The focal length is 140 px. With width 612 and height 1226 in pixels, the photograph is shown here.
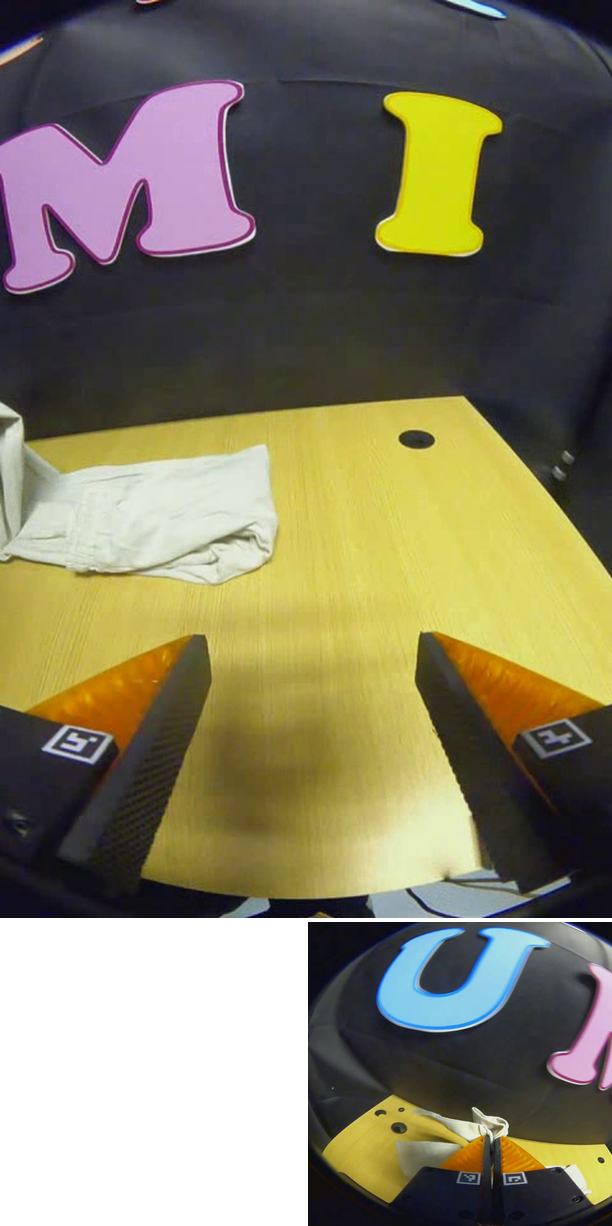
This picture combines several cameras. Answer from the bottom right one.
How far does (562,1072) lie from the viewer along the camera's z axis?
199 mm

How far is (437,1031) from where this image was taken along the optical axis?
241 millimetres

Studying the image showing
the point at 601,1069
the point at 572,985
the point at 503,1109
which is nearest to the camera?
the point at 572,985

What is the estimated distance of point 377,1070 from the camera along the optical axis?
1.419 ft

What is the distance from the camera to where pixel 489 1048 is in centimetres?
23.0

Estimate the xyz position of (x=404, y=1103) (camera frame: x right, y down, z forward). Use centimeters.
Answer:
(-23.8, 13.5, 51.7)

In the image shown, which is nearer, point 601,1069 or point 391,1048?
point 601,1069

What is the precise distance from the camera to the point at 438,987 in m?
0.193

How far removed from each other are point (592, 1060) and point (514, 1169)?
0.836 feet

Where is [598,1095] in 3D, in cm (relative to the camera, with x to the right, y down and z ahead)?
(32.1, 6.2, 18.7)

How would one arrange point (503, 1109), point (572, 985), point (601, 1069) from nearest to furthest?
point (572, 985), point (601, 1069), point (503, 1109)

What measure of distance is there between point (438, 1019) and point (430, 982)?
8.7 cm

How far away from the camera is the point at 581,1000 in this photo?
11.8cm

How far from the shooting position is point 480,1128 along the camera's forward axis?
14.2 centimetres

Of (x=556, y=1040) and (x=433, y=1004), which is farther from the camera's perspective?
(x=433, y=1004)

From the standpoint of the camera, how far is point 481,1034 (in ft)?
0.719

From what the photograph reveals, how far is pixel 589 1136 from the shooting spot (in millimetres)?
287

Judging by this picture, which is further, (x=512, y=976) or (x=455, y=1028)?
(x=455, y=1028)

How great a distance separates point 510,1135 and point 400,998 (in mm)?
567

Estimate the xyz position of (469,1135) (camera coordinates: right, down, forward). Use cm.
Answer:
(0.7, 8.2, 14.5)

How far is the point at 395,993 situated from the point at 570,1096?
0.473 m

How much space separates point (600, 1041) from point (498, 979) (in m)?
0.219

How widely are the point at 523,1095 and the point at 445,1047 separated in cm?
20.3
